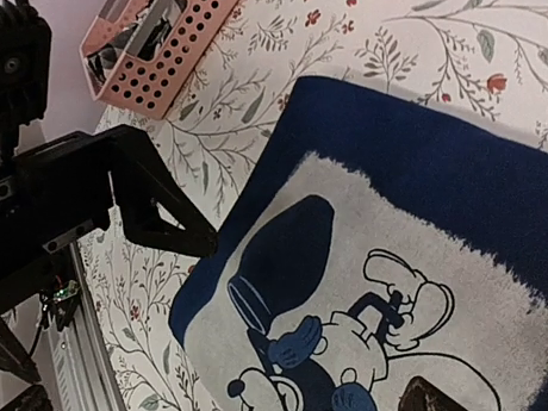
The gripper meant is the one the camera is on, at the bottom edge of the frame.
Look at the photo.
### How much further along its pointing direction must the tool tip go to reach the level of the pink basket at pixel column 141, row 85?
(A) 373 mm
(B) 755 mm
(A)

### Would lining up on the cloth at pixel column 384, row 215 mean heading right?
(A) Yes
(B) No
(A)

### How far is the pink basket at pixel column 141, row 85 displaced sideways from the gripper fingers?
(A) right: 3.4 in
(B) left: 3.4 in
(B)

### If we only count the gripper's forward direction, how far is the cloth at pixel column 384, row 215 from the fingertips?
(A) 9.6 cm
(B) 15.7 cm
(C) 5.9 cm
(A)

